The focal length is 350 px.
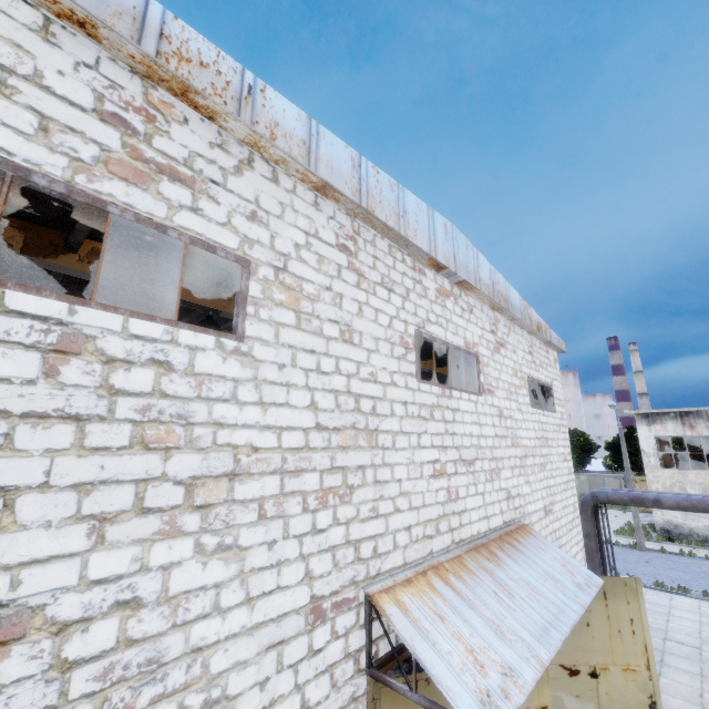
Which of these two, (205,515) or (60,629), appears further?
(205,515)

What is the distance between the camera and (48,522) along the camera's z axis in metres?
2.62

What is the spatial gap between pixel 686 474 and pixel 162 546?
37303 millimetres

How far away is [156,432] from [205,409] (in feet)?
1.62

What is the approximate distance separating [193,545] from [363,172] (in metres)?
5.72

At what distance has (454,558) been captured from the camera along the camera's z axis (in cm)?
626

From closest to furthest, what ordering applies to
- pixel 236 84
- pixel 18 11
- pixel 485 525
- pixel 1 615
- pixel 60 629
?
pixel 1 615, pixel 60 629, pixel 18 11, pixel 236 84, pixel 485 525

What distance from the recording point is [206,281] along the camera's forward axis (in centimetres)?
878

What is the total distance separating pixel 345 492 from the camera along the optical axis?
15.8 ft

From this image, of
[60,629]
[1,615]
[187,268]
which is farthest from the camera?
[187,268]

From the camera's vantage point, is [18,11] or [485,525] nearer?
[18,11]

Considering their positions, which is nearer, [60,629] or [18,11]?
[60,629]

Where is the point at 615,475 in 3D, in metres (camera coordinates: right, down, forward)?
(33.39, 15.53, 45.38)

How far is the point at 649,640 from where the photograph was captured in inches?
317

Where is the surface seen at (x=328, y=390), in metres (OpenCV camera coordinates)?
(-0.36, 0.50, 4.91)

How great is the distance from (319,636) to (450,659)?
159cm

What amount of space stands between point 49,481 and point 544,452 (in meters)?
12.3

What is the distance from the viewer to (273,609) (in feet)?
12.4

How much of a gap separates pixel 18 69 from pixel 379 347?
4.92m

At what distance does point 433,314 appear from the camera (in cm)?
750

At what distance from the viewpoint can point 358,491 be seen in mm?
5012

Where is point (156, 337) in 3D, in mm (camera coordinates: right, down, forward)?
(-1889, -164, 3387)

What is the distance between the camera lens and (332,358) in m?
5.08
